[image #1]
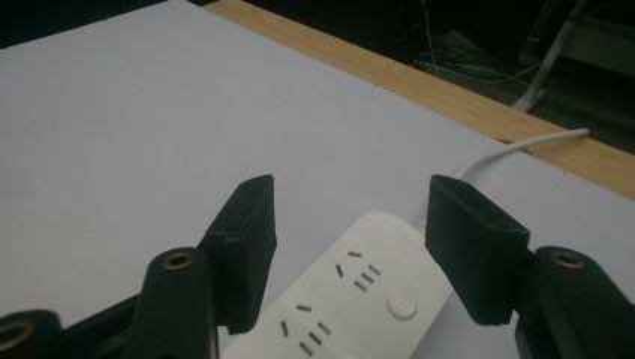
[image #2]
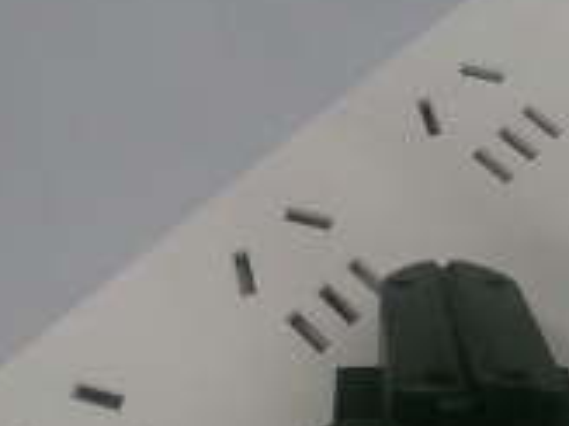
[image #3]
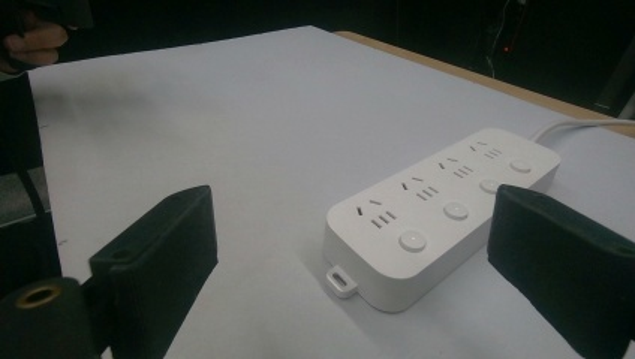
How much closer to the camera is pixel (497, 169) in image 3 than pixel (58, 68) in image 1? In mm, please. 139
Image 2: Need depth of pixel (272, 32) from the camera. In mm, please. 184
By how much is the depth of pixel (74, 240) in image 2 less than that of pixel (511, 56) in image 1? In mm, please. 1475
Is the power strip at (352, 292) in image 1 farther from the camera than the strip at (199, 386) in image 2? Yes.
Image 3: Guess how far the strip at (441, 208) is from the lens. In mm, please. 207
